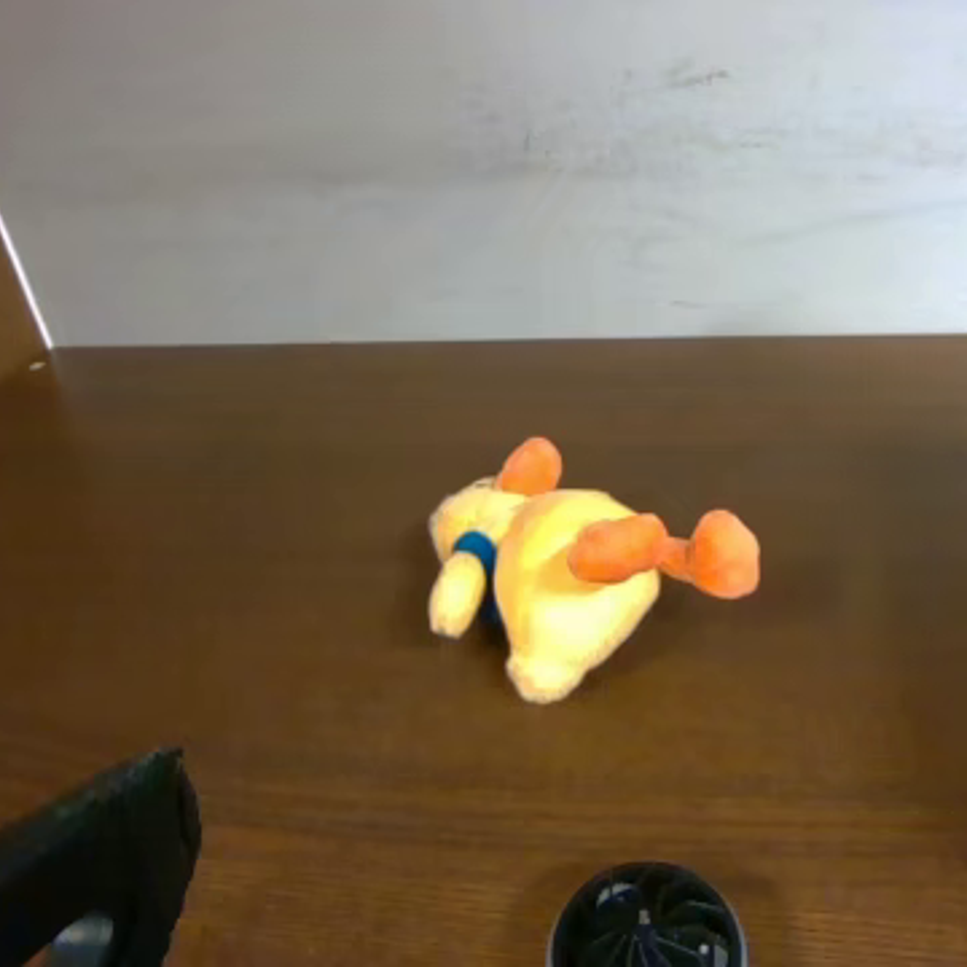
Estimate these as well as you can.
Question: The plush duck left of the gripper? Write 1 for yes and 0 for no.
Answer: 1

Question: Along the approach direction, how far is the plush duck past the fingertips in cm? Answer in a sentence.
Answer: The along-axis distance from the fingertips to the plush duck works out to 20.4 centimetres.

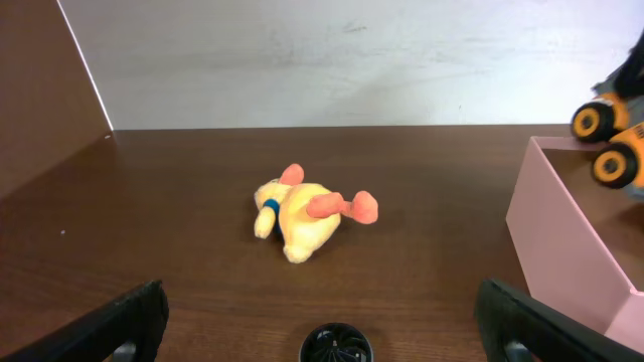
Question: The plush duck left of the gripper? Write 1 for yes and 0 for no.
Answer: 1

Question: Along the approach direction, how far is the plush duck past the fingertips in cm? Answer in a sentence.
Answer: The along-axis distance from the fingertips to the plush duck works out to 20.7 centimetres.

